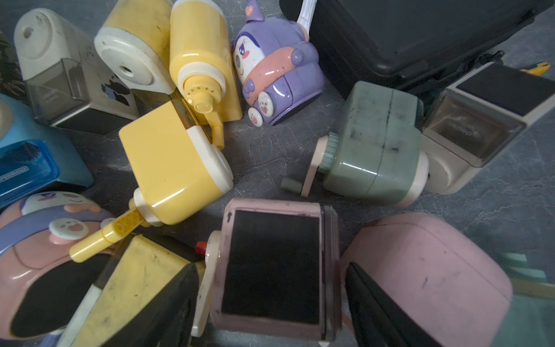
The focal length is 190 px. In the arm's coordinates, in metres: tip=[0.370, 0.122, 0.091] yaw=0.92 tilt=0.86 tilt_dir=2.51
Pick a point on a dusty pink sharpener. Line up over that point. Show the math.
Dusty pink sharpener: at (272, 263)
Going straight down, the gripper lands at: (274, 280)
Gap right in the picture ≈ -0.001 m
Gap up in the picture ≈ 0.008 m
Picture right, in the arm's axes = (cos(yaw), sin(yaw)) = (cos(0.92), sin(0.92)) = (0.606, 0.796)
Picture up, in the arm's axes = (-sin(yaw), cos(yaw)) = (-0.796, 0.606)
Move = gap right * picture right + gap up * picture up = -0.001 * (0.606, 0.796) + 0.008 * (-0.796, 0.606) = (-0.007, 0.004) m
Goal = tip + move = (0.370, 0.122) + (-0.007, 0.004) = (0.363, 0.126) m
Distance to move = sqrt((-0.007)^2 + 0.004^2) = 0.008 m
Already lined up (within 0.02 m)? 0.008 < 0.02, so yes
